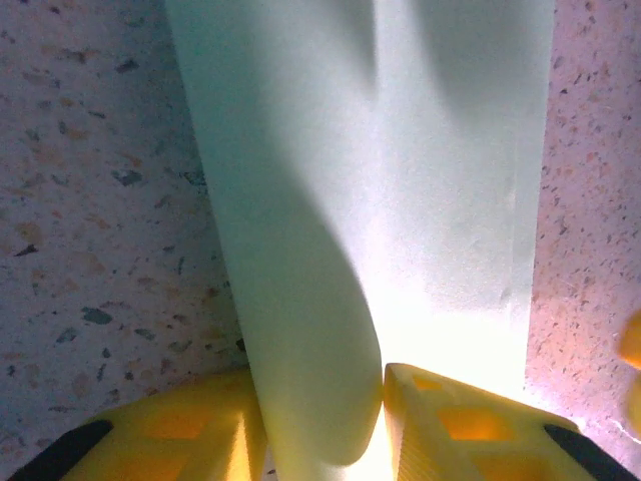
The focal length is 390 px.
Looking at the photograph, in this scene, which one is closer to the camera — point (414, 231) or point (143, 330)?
point (143, 330)

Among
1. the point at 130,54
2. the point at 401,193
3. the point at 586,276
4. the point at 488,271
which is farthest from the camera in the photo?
the point at 586,276

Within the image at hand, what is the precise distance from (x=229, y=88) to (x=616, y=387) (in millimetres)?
202

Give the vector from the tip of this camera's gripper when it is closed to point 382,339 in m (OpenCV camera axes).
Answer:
(0.015, -0.008, 0.010)

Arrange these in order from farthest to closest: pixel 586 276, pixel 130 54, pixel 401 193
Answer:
pixel 586 276
pixel 401 193
pixel 130 54

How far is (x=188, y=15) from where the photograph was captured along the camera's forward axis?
0.063 meters

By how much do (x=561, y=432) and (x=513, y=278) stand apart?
64 millimetres

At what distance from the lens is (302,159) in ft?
0.257

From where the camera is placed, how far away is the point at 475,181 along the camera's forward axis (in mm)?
100

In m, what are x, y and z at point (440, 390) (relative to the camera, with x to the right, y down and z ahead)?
(0.023, 0.029, 0.075)

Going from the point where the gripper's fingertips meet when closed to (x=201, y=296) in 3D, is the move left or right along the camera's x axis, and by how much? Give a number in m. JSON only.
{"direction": "left", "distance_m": 0.025}

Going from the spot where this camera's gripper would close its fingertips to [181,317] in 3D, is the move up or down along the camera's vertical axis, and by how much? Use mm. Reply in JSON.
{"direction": "up", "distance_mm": 19}

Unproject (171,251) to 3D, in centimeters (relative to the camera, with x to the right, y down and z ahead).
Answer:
(-2.8, 0.2, 7.4)

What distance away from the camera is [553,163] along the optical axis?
0.111m

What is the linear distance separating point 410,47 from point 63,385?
0.314 feet

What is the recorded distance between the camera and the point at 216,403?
72mm

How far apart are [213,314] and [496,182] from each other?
79 mm

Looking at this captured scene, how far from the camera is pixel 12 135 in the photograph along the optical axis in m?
0.059

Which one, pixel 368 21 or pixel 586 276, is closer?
pixel 368 21

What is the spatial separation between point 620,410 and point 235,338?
19.5 cm

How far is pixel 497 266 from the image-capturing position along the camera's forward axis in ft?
0.374

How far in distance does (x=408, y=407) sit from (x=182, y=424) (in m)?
0.041

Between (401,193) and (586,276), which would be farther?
(586,276)

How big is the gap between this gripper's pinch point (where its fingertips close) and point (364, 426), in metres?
0.026

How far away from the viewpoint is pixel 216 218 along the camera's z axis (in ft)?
0.243

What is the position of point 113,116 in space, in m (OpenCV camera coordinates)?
(-0.034, -0.020, 0.063)

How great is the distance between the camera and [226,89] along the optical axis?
0.069m
